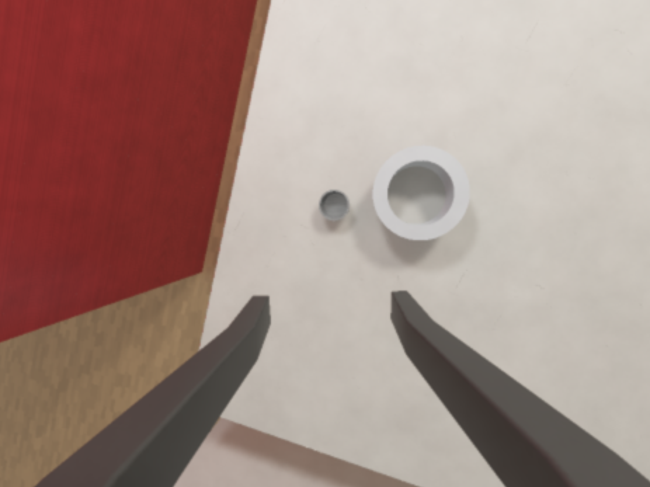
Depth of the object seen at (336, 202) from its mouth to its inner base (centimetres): 2 cm
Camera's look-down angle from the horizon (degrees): 78°
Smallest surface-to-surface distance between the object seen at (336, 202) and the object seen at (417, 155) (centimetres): 3 cm
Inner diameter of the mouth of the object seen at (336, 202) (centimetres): 4 cm
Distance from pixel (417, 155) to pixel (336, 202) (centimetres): 12 cm
